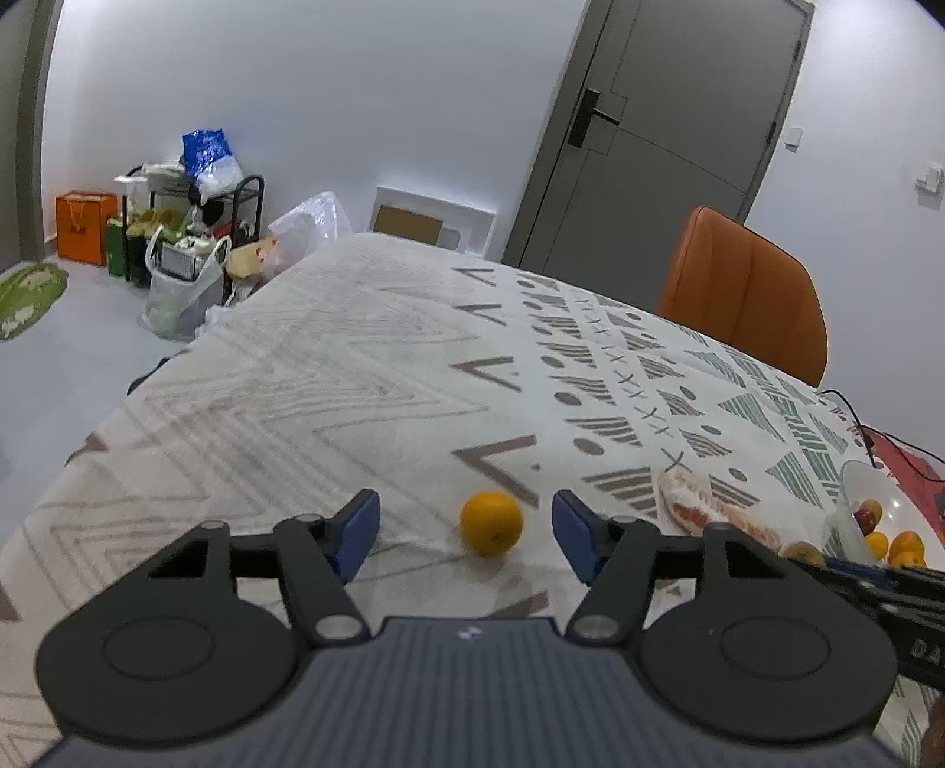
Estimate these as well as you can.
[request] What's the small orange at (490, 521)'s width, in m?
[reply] 0.024
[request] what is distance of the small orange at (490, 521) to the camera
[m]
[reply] 0.160
